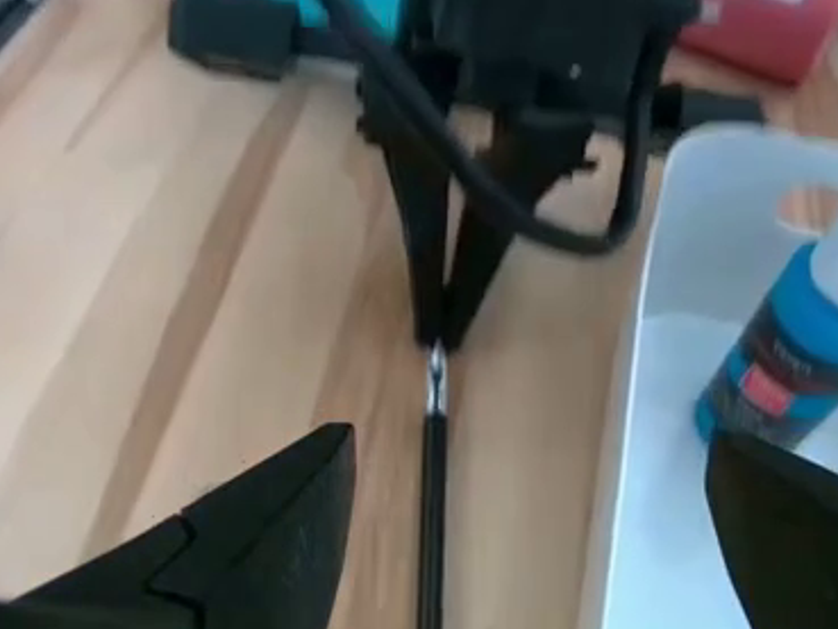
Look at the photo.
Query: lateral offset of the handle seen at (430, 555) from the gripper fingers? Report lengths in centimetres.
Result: left: 2.0 centimetres
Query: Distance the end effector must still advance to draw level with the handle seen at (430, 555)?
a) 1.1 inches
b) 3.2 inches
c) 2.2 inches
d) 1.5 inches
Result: b
